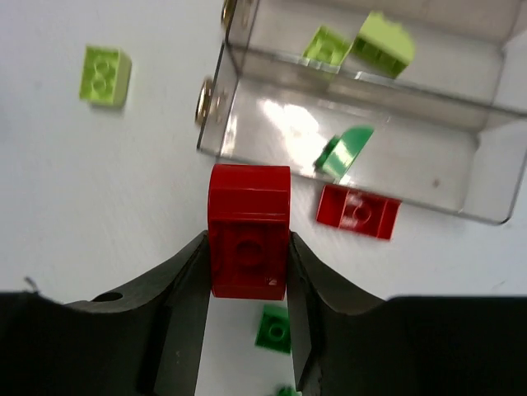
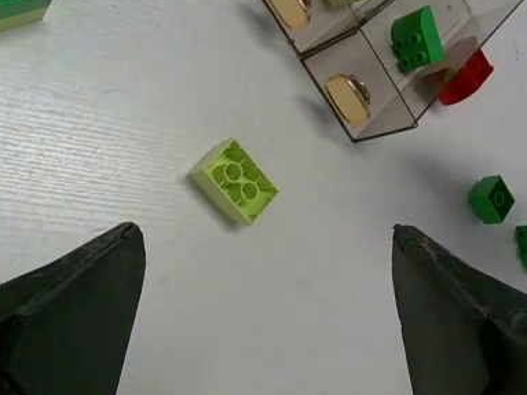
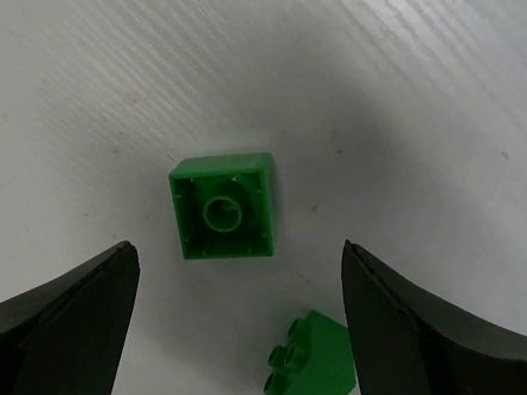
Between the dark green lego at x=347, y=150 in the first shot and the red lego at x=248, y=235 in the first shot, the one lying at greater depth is the dark green lego.
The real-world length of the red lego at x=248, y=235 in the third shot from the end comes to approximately 55 mm.
